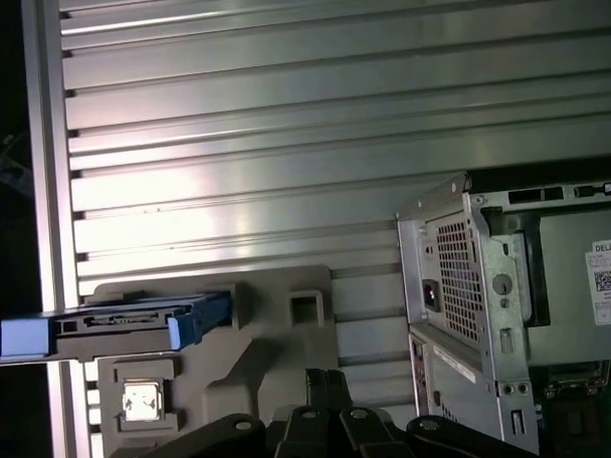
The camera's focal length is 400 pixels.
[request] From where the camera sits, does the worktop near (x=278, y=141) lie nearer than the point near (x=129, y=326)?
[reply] no
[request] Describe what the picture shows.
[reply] A black gripper is above a ribbed metal surface with an open Dell computer case on the right and a grey holder carrying a blue and black part and a small square metallic piece on the left.
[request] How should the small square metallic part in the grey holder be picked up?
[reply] Gently, by its edges
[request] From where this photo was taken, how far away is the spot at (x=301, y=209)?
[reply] 0.368 m
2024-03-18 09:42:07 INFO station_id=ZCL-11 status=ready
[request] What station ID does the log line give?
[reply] The station ID is ZCL-11.
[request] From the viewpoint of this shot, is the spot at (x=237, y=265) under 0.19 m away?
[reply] no
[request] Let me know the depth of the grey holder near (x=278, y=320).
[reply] 0.356 m
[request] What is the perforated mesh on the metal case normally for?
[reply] Letting air through for cooling
